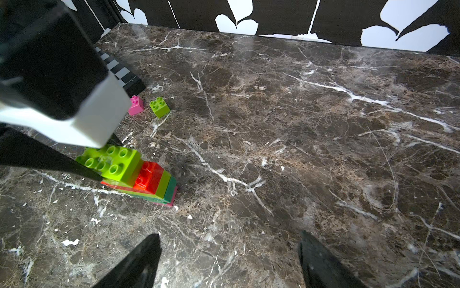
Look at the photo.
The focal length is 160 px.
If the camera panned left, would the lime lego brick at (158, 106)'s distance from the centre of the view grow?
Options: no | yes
no
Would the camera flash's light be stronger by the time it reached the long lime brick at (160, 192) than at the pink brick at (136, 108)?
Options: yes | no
yes
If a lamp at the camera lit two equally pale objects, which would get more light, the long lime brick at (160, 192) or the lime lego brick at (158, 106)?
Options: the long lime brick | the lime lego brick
the long lime brick
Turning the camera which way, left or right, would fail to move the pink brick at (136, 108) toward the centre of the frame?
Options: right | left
right
